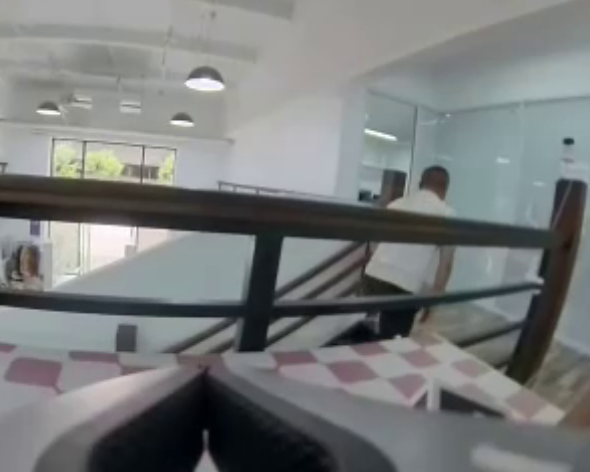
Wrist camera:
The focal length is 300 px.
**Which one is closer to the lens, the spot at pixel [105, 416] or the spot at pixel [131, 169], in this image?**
the spot at pixel [105, 416]

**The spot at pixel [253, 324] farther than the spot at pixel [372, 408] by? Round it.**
about 0.5 m

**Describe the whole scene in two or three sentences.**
A dark railing runs across the view of a bright, white-walled interior with dome-shaped pendant lamps and a large window showing greenery outside. Beyond the railing on the right, a person in a white shirt and dark bottoms is facing away from the camera near glass panels. In the foreground, dark gripper fingers are in front of a surface with a red and white checkered pattern.

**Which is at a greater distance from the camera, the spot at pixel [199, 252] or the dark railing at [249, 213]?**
the spot at pixel [199, 252]

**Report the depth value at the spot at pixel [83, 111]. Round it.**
about 4.4 m

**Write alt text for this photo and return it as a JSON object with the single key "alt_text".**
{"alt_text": "View past dark gripper fingers and a red and white checkered surface to a dark railing, with a person in a white shirt facing away in a bright interior."}

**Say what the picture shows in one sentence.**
The picture shows a gripper's view over a checkered surface and through a dark railing, with a person in a white shirt seen from behind in a bright indoor space.

